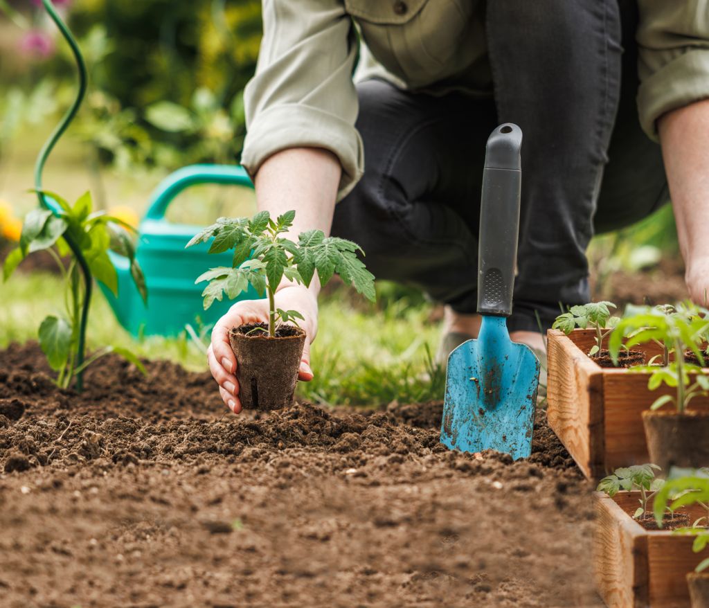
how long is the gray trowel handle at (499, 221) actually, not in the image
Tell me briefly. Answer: About 156 mm, I think.
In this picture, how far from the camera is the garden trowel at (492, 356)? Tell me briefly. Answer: Close to 1124 mm.
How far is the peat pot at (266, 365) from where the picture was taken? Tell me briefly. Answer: Close to 1103 mm.
